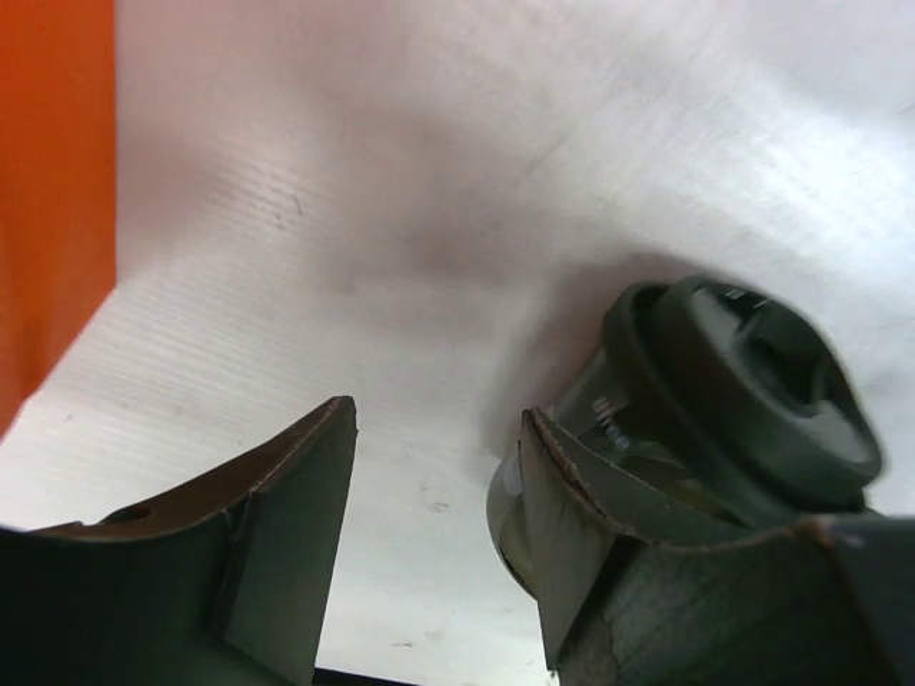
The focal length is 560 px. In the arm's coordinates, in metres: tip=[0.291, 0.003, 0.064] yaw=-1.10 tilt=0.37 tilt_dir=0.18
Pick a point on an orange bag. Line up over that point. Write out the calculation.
Orange bag: pixel (59, 42)
Spot straight below the gripper: (425, 326)
Offset right in the picture ≈ -0.075 m
Offset up in the picture ≈ 0.086 m
Picture right, in the arm's axes = (cos(yaw), sin(yaw)) = (cos(-1.10), sin(-1.10)) = (0.454, -0.891)
Picture up, in the arm's axes = (-sin(yaw), cos(yaw)) = (0.891, 0.454)
Move = offset right · picture right + offset up · picture up = -0.075 · (0.454, -0.891) + 0.086 · (0.891, 0.454) = (0.043, 0.106) m
Target = tip + move = (0.291, 0.003) + (0.043, 0.106) = (0.334, 0.109) m
Length of the move = √(0.043² + 0.106²) = 0.114 m
Lined up before moving (within 0.02 m)? 0.114 ≥ 0.02, so no
